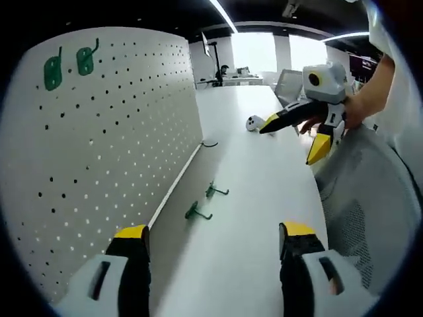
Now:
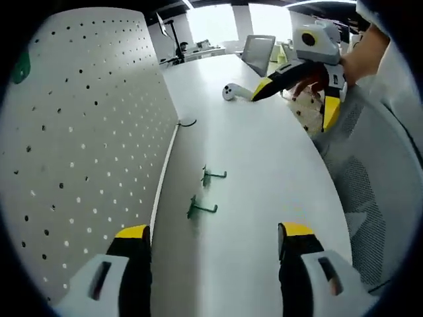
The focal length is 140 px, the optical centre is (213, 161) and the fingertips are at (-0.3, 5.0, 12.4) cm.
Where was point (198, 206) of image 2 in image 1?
[197, 211]
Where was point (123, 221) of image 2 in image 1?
[126, 217]
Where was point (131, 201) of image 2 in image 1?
[137, 200]
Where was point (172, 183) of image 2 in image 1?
[180, 192]
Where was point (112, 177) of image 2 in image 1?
[127, 177]
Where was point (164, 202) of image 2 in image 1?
[168, 207]
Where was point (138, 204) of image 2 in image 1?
[143, 204]
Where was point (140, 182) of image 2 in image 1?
[150, 188]
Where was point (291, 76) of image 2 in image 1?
[297, 114]
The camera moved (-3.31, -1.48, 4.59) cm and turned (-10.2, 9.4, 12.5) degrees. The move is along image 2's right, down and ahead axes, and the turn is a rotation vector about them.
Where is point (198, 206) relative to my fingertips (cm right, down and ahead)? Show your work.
In image 1: (197, 211)
Lens distortion: too large to triangulate
Depth by eye ≈ 23.1 cm
Right of the camera ≈ -2.5 cm
Down from the camera ≈ 7.8 cm
Offset = (right, down, depth) − fingertips = (-2.5, 7.8, 23.1) − (-0.3, 5.0, 12.4) = (-2.2, 2.8, 10.7) cm
Between the fingers? no
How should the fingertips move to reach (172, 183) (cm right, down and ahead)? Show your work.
In image 1: (180, 192)
Lens distortion: too large to triangulate
Depth by eye ≈ 27.5 cm
Right of the camera ≈ -8.2 cm
Down from the camera ≈ 4.6 cm
Offset = (right, down, depth) − fingertips = (-8.2, 4.6, 27.5) − (-0.3, 5.0, 12.4) = (-7.9, -0.4, 15.1) cm
Between the fingers? no
